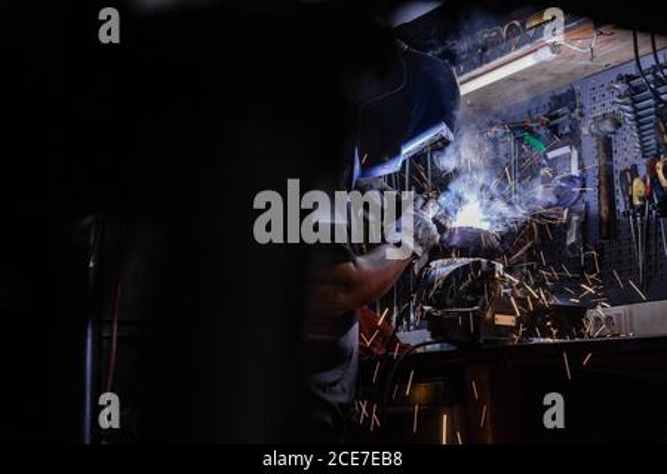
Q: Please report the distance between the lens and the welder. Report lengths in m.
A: 2.64
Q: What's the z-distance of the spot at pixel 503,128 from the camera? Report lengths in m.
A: 4.61
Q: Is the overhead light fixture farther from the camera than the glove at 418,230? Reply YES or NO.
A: YES
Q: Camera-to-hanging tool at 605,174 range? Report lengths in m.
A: 4.04
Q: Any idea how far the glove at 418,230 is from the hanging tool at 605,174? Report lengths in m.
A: 1.24
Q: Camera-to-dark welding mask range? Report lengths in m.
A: 2.74
